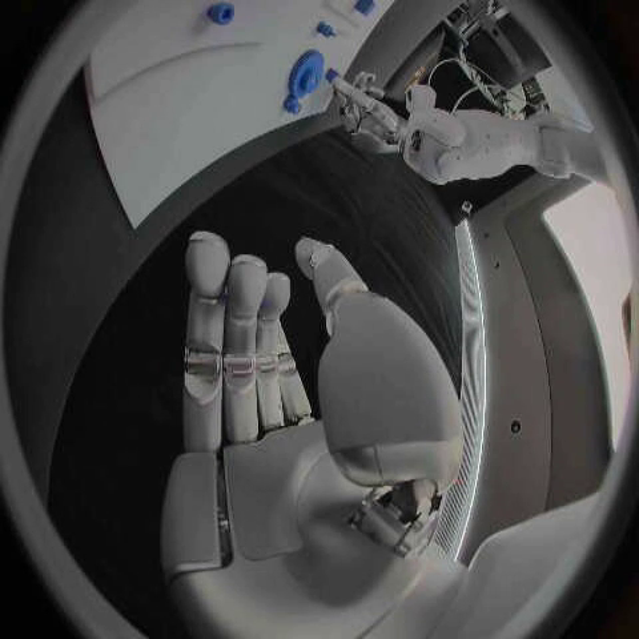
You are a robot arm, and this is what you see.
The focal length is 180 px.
> In terms of depth, which comes first from the camera: the spot at 425,265 or the spot at 232,152? Reply in plain English.
The spot at 232,152 is closer.
> Please report the distance between the lens and the spot at 439,240. Reply in plain English.
Looks like 67.8 inches.
> Can you tell if the spot at 381,262 is more than 89 inches away from the camera?
no
> Which is the more distant of the spot at 459,230 and the spot at 180,214? Reply in plain English.
The spot at 459,230 lies farther out.
> How far is the spot at 346,151 from where the picture was taken? Reply in plain English.
Looks like 44.8 inches.
